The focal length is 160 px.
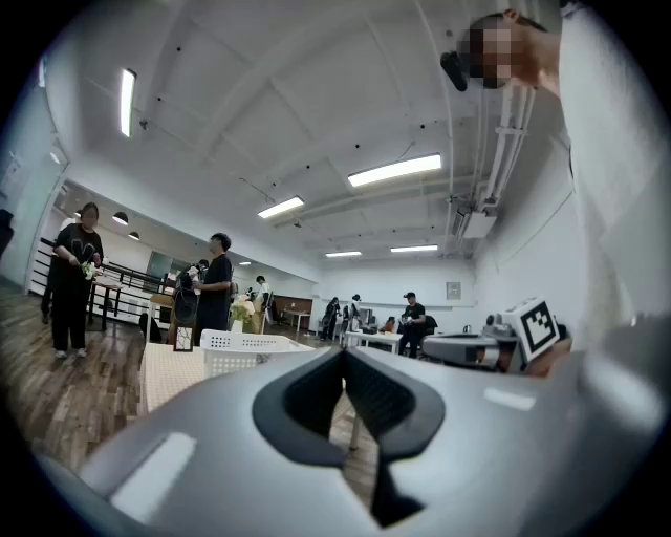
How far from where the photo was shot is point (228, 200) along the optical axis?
351.3 cm

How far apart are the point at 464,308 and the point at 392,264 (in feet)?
9.14

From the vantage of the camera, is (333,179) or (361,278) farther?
(361,278)

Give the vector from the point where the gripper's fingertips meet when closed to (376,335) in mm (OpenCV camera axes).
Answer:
(660, 1094, 2448)

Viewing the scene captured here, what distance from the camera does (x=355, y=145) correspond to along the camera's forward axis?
2.27m

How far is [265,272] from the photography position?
576.8 cm

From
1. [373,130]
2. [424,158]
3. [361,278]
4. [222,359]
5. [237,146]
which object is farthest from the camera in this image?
[361,278]

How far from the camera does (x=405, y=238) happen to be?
4.58m

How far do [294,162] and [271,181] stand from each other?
86.7cm

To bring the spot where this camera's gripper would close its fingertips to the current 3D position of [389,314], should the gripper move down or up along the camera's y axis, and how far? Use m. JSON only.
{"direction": "down", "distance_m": 1.498}

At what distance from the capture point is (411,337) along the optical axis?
3179 millimetres

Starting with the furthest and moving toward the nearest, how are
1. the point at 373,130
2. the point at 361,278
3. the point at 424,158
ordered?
the point at 361,278 → the point at 373,130 → the point at 424,158

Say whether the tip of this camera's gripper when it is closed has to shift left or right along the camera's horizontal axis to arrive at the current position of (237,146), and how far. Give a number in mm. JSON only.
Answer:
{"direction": "left", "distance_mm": 1952}

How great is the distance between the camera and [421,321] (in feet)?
9.77

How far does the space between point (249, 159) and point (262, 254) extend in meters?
2.64

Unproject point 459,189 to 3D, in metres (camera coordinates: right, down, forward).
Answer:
(2.402, -1.565, 2.480)

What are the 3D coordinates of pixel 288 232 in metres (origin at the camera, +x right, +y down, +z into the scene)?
(-1.655, -1.219, 5.129)

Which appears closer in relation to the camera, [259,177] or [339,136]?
[339,136]

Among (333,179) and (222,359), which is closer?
(222,359)

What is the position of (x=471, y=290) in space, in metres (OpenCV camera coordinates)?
(4.225, 0.687, 4.132)

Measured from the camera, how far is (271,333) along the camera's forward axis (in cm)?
447.0

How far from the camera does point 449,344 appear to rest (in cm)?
18.1

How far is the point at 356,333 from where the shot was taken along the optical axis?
2.65m

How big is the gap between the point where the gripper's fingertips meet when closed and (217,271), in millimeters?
1986

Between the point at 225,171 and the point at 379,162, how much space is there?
11.030ft

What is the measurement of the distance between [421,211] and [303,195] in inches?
113.23

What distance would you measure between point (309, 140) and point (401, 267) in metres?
4.53
